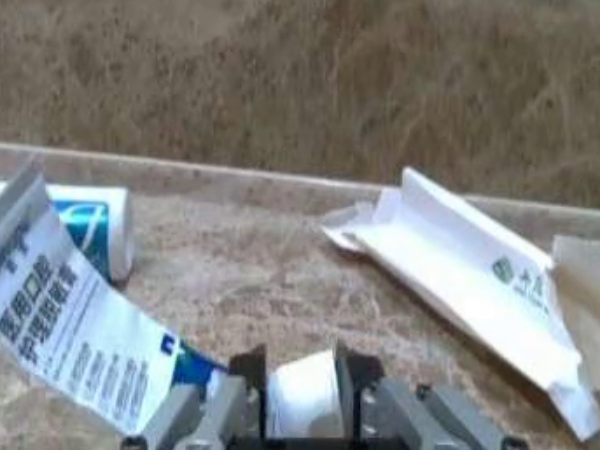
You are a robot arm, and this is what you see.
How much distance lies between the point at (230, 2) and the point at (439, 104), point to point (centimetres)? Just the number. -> 16.1
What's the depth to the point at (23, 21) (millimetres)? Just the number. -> 408
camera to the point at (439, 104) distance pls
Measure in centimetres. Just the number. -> 41.4
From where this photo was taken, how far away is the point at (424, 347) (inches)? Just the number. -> 11.4
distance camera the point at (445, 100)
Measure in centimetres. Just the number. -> 41.3
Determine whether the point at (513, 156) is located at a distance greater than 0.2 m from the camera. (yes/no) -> Yes
